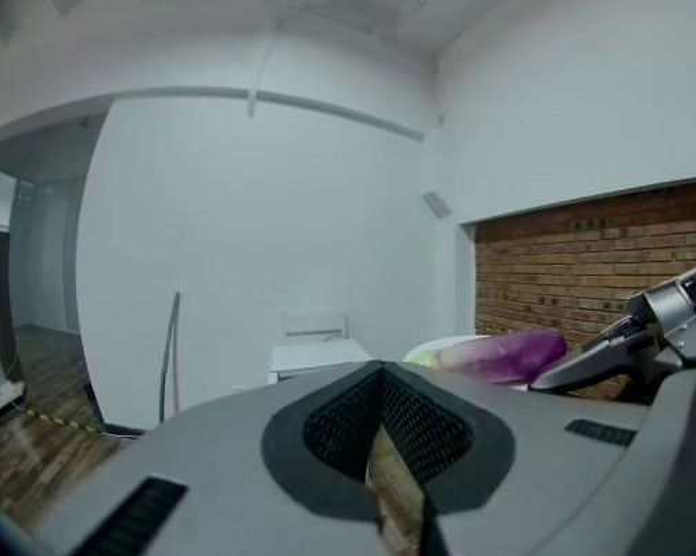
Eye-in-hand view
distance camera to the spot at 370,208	125.8 centimeters
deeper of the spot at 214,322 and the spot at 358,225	the spot at 358,225
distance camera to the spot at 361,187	123.2 centimeters
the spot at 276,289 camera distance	111.5 centimeters
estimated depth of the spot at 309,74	100.2 centimeters
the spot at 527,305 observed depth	97.4 centimeters
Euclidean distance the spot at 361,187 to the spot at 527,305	125.6 centimeters
